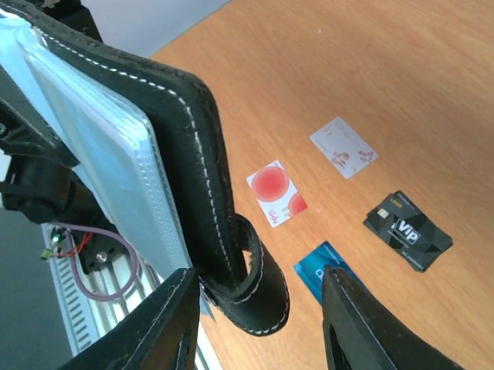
(1) If the robot picked up the black card located at column 407, row 231, would it need to carry it left or right to reach the red circle?
Solution: left
(2) In the camera's frame, what displacement brings the pale grey card located at column 343, row 148 to where the black card located at column 407, row 231 is? Give left/right, up/down and forward/back. Give it in millimeters.
Solution: 59 mm right, 101 mm down and 69 mm back
